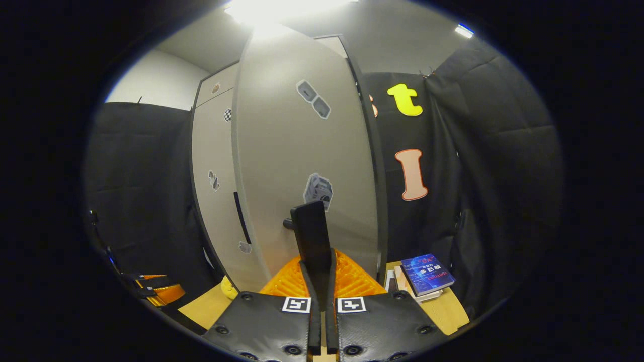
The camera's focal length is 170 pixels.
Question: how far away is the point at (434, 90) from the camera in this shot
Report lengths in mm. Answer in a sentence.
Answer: The distance between the lens and the point at (434, 90) is 608 mm.

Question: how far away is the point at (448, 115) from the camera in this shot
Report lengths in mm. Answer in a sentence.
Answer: The distance between the lens and the point at (448, 115) is 581 mm.

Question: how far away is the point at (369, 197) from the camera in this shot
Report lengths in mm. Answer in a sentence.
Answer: The distance between the lens and the point at (369, 197) is 266 mm.

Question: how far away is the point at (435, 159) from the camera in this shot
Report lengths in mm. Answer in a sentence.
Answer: The distance between the lens and the point at (435, 159) is 699 mm.

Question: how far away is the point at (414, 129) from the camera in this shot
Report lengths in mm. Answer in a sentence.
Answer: The distance between the lens and the point at (414, 129) is 706 mm.

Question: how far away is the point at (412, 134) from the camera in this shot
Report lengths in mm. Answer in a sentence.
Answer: The distance between the lens and the point at (412, 134) is 710 mm.

